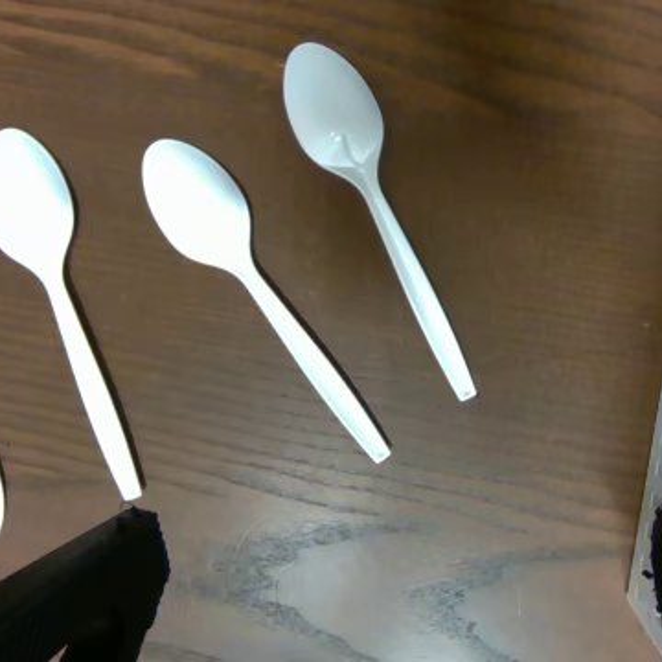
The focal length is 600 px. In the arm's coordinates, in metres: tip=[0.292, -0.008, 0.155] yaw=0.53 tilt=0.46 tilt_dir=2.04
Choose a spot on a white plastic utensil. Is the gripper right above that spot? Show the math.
White plastic utensil: at (26, 201)
Spot straight below the gripper: (388, 409)
Offset right in the picture: about -0.156 m
Offset up in the picture: about 0.089 m
Picture right, in the arm's axes = (cos(yaw), sin(yaw)) = (cos(0.53), sin(0.53)) = (0.863, 0.506)
Picture up, in the arm's axes = (-sin(yaw), cos(yaw)) = (-0.506, 0.863)
Move = offset right * picture right + offset up * picture up = -0.156 * (0.863, 0.506) + 0.089 * (-0.506, 0.863) = (-0.180, -0.002) m
New position = tip + move = (0.292, -0.008) + (-0.180, -0.002) = (0.112, -0.010) m
Distance to move = sqrt((-0.180)^2 + (-0.002)^2) = 0.180 m
Lined up (within 0.02 m)? 0.180 >= 0.02, so no
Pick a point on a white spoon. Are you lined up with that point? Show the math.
White spoon: at (195, 195)
Spot straight below the gripper: (388, 409)
Offset right in the picture: about -0.083 m
Offset up in the picture: about 0.092 m
Picture right, in the arm's axes = (cos(yaw), sin(yaw)) = (cos(0.53), sin(0.53)) = (0.863, 0.506)
Picture up, in the arm's axes = (-sin(yaw), cos(yaw)) = (-0.506, 0.863)
Move = offset right * picture right + offset up * picture up = -0.083 * (0.863, 0.506) + 0.092 * (-0.506, 0.863) = (-0.118, 0.037) m
New position = tip + move = (0.292, -0.008) + (-0.118, 0.037) = (0.174, 0.029) m
Distance to move = sqrt((-0.118)^2 + 0.037^2) = 0.124 m
Lined up (within 0.02 m)? 0.124 >= 0.02, so no
